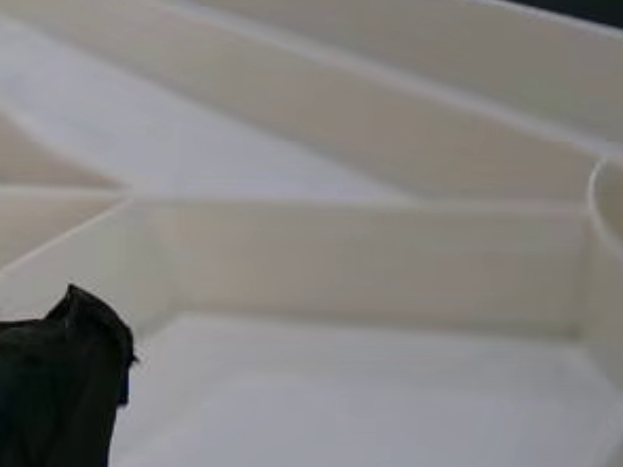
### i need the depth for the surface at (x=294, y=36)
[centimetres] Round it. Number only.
28

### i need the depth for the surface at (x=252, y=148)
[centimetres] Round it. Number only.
26

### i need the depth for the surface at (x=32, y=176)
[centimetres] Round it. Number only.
25

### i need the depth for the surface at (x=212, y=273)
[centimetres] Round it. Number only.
20

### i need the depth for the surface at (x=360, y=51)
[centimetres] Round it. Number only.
27

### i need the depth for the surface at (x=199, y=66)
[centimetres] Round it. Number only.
28

